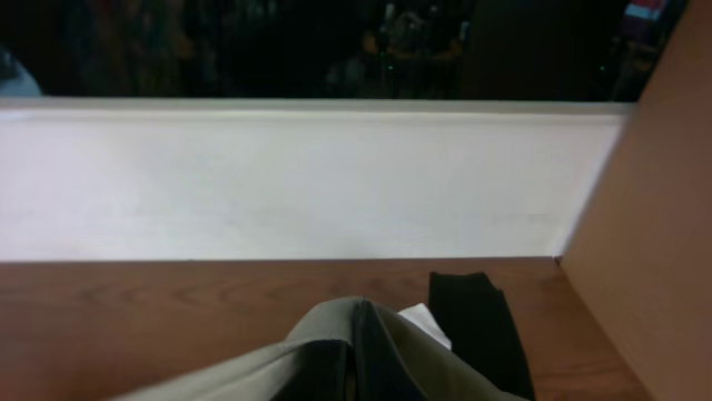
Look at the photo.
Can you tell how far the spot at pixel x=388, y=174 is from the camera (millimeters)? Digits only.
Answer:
749
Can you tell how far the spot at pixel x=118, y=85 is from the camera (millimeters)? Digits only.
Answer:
665
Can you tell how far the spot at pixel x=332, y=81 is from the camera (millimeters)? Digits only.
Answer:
676
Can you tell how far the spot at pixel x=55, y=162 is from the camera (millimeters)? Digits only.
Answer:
702
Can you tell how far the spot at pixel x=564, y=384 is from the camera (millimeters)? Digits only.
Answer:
635
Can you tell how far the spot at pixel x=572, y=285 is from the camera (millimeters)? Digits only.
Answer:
826
